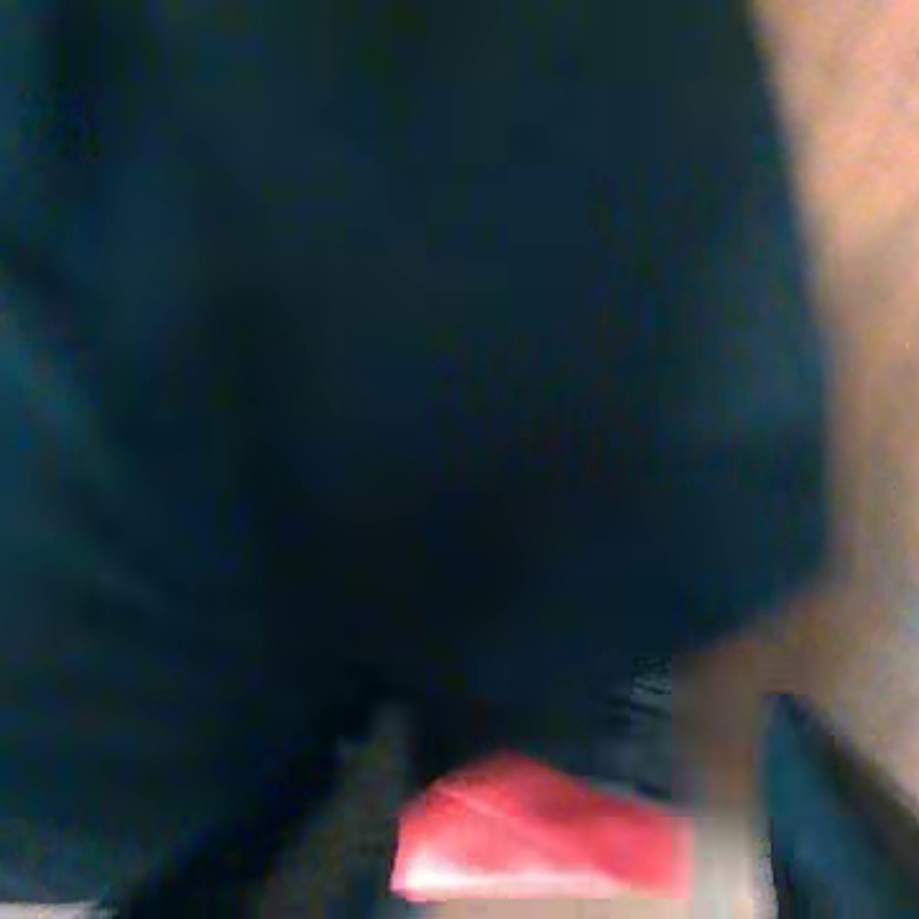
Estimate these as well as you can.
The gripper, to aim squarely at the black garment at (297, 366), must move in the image up.
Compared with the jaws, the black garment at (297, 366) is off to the left.
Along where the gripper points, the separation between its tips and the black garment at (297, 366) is 41 millimeters.
